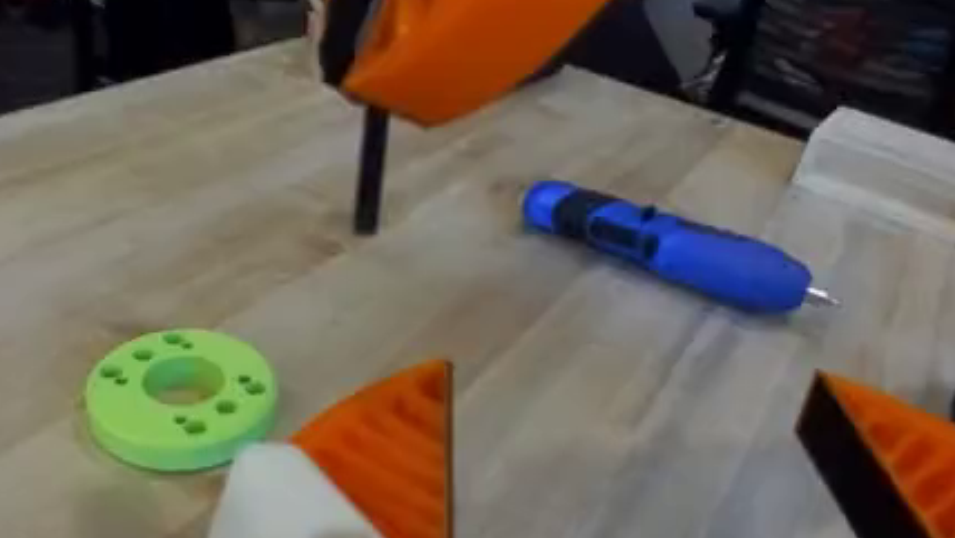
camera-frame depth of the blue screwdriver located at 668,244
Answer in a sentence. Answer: Looking through the camera, the blue screwdriver located at 668,244 is about 0.556 meters away.
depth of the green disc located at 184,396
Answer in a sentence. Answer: Looking through the camera, the green disc located at 184,396 is about 0.401 meters away.
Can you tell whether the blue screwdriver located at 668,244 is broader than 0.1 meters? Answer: no
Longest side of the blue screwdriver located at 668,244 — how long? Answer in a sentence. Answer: The estimate for the length of the blue screwdriver located at 668,244 is 0.221 meters.
